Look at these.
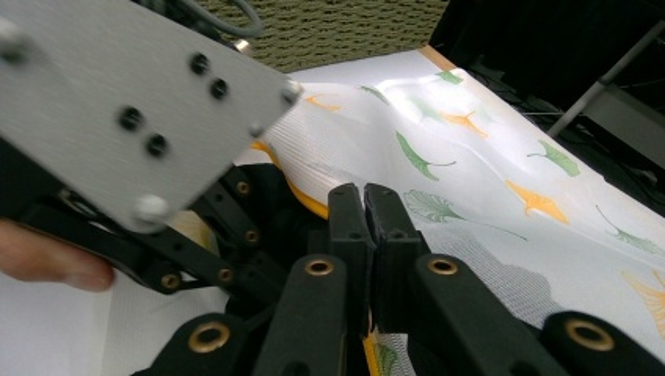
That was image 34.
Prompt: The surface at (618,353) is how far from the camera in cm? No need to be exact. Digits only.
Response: 6

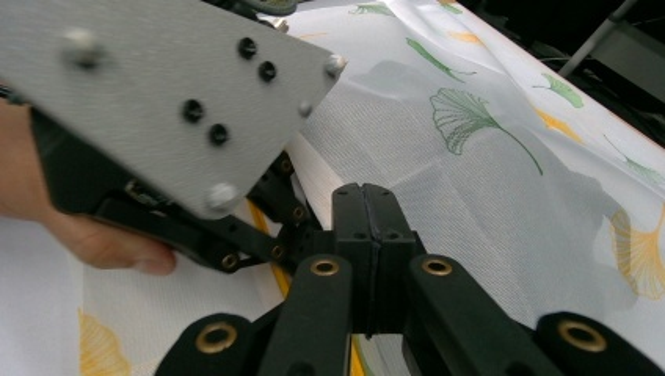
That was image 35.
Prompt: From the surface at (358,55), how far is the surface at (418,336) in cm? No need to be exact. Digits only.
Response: 27

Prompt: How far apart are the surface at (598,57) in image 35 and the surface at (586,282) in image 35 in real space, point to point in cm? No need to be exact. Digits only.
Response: 147

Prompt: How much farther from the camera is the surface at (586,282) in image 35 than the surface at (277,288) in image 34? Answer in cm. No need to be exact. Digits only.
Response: 9

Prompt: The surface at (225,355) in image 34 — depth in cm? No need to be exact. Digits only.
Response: 6

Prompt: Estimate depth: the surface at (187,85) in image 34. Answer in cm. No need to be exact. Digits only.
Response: 7

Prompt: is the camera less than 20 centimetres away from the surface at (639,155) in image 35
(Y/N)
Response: N

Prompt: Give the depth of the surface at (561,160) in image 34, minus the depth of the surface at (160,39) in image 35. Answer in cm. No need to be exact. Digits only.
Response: 32

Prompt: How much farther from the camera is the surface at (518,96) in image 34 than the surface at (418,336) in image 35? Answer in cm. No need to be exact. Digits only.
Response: 166

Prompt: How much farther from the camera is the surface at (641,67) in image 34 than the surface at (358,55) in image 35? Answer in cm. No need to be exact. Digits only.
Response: 97

